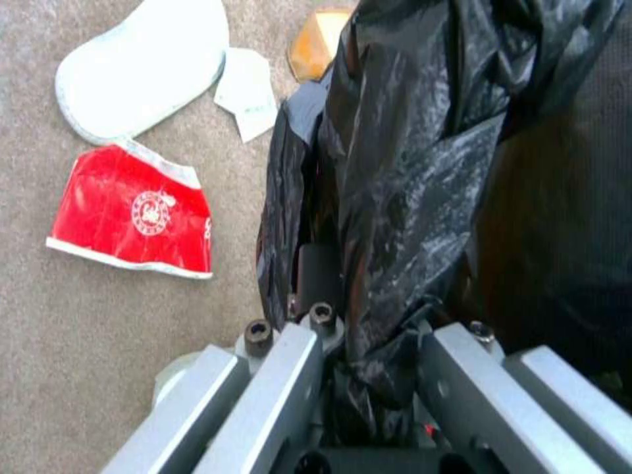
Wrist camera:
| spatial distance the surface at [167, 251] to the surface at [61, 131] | 0.15 metres |
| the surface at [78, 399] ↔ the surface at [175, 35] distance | 0.34 metres |
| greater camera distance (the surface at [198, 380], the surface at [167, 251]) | the surface at [167, 251] |
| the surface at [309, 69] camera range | 0.59 metres |
